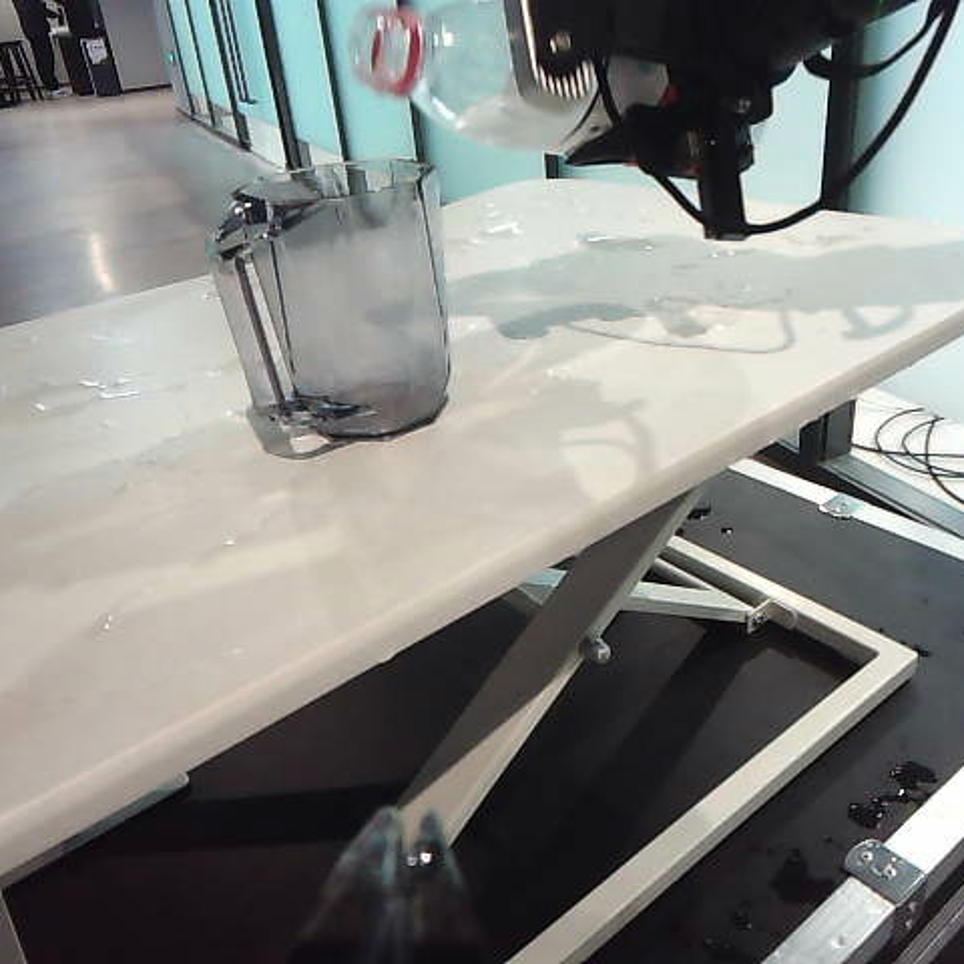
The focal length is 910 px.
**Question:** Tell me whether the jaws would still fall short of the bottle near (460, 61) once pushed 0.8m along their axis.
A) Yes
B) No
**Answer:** B)

